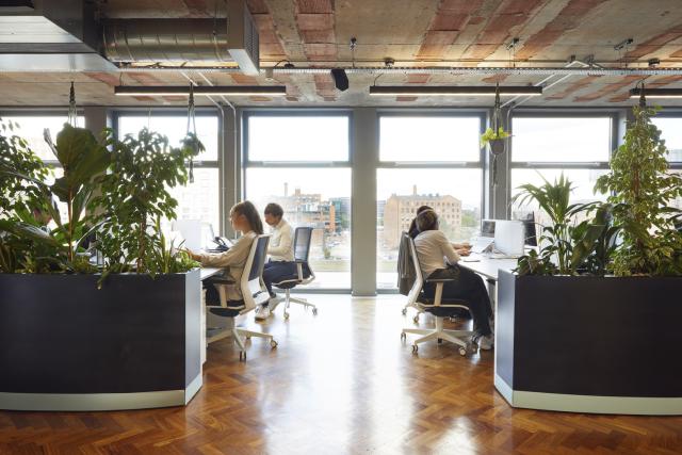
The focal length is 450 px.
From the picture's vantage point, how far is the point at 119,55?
12.6ft

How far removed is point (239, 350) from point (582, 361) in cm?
269

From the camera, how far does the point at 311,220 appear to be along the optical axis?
721 cm

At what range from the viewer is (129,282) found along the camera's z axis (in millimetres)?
2693

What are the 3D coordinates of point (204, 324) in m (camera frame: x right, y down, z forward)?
(-1.05, 0.75, 3.48)

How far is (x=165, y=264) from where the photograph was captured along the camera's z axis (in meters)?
2.82

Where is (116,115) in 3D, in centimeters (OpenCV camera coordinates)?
(-350, -175, 707)

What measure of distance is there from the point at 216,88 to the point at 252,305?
2.57 m

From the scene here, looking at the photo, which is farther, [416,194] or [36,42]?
[416,194]

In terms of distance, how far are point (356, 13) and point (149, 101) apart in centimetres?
400

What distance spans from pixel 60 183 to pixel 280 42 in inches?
102

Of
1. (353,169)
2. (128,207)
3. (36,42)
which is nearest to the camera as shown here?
(128,207)

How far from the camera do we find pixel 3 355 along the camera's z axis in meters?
2.69

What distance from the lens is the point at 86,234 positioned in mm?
2787

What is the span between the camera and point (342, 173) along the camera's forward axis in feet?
23.2

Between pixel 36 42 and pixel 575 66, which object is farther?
pixel 575 66

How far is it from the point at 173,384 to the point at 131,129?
540 cm

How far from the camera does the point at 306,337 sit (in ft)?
14.5

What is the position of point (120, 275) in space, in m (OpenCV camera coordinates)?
(-1.31, 0.29, 2.69)

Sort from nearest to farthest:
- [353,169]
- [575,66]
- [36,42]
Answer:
[36,42] < [575,66] < [353,169]

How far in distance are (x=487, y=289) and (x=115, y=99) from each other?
571 centimetres

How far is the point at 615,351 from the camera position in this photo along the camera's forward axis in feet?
8.72

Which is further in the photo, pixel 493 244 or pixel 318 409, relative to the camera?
pixel 493 244
